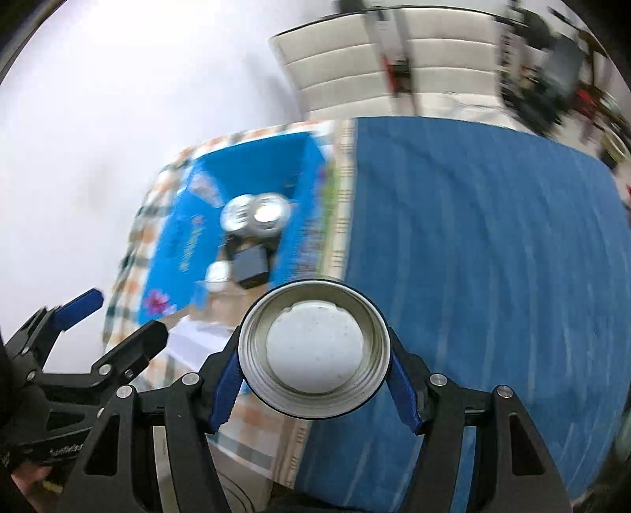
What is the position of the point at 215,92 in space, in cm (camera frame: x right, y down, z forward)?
(-34.1, -62.3, 64.7)

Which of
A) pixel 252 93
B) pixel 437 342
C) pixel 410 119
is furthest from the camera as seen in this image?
pixel 252 93

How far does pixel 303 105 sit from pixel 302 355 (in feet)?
3.670

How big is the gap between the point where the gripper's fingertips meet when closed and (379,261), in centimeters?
20.8

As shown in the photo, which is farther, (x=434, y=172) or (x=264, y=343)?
(x=434, y=172)

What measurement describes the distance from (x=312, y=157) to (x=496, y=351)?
33.0cm

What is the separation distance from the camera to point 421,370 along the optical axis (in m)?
0.076

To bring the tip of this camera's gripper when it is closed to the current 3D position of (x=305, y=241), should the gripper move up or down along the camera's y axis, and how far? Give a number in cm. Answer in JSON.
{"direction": "up", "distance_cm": 6.8}

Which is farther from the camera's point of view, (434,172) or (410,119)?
(410,119)

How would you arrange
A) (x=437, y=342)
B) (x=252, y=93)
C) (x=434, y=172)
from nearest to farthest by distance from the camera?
(x=437, y=342), (x=434, y=172), (x=252, y=93)

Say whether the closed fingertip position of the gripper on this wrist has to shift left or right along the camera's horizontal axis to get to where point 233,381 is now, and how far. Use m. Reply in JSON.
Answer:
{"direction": "left", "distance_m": 0.031}

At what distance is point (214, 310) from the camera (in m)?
0.380

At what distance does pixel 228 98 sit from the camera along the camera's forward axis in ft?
2.317

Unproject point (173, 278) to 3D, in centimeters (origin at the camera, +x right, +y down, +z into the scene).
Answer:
(-23.3, 1.6, 36.3)

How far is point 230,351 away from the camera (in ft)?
0.292

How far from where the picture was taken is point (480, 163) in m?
0.291

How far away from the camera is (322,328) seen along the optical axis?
0.096 meters

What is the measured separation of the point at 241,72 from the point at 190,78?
0.885 feet

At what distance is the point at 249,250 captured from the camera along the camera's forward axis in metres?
0.360

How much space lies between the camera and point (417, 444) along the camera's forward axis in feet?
0.715

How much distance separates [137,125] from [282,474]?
82.9 cm

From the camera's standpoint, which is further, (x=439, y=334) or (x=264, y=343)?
(x=439, y=334)

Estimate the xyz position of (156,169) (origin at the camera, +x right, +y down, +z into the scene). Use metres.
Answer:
(-0.438, -0.279, 0.542)

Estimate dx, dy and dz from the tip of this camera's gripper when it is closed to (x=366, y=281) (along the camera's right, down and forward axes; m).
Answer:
(0.069, -0.020, 0.181)

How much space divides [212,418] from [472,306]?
29.5 cm

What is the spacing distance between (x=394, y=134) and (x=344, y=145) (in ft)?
0.305

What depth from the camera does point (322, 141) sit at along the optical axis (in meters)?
0.417
